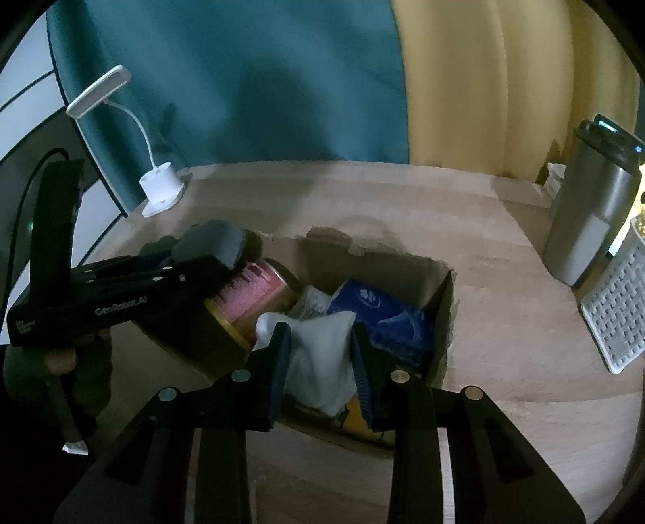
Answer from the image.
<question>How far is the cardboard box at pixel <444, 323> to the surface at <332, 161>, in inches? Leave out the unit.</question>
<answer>15.0</answer>
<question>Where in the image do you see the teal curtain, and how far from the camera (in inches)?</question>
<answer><262, 81>, 12.9 inches</answer>
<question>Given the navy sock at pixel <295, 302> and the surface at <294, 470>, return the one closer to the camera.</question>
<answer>not in view</answer>
